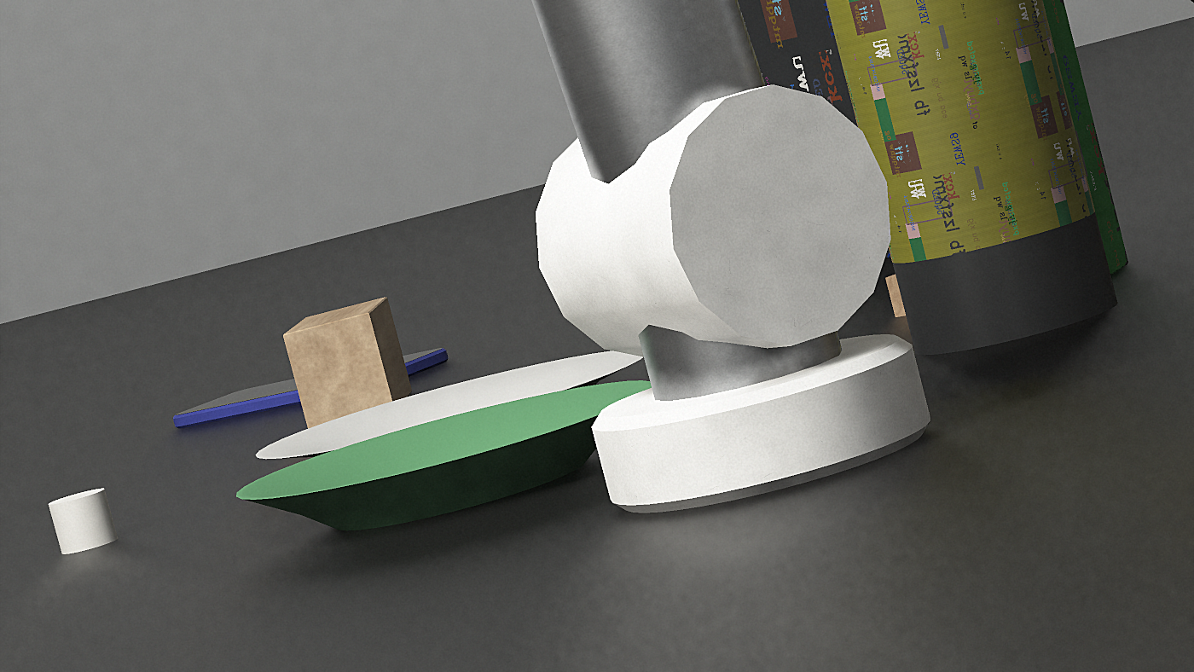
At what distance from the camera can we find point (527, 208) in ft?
12.363

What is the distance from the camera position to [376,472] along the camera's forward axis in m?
1.532

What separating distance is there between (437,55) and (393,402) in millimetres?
2498

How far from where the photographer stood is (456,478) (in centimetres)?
140.5

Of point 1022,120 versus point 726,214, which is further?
point 1022,120

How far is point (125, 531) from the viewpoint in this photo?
65.56 inches

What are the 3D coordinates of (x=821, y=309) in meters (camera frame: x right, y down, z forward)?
(0.078, -0.009, 1.264)

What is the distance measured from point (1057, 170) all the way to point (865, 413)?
29.0 centimetres

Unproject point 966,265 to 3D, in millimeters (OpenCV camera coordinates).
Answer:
(153, -29, 1511)

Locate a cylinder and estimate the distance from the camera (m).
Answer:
(83,521), 1.631 m

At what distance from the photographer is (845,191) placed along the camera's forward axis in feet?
4.171

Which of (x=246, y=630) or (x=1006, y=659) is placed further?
(x=246, y=630)

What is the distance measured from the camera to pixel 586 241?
1.290 meters

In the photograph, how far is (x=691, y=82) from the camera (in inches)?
49.67

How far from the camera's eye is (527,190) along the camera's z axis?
165.50 inches

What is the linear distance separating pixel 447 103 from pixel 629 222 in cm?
301.4

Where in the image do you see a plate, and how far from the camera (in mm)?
(440, 446), 1545 mm

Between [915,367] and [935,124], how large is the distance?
235 mm

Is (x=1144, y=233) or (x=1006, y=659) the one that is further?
(x=1144, y=233)
